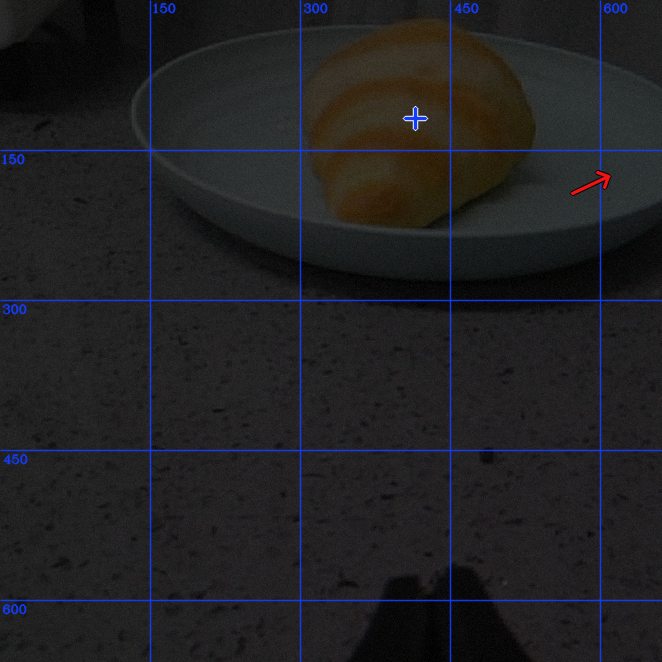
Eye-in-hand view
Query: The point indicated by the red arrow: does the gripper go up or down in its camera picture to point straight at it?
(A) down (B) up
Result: (B) up
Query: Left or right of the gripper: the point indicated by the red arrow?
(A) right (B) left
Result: (A) right
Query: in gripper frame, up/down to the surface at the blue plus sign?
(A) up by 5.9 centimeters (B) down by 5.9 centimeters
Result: (A) up by 5.9 centimeters
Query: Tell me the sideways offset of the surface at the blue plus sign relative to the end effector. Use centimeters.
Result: Left by 0.5 centimeters.
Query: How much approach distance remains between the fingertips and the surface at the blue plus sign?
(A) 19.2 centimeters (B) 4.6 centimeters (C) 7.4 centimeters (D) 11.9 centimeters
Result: (A) 19.2 centimeters
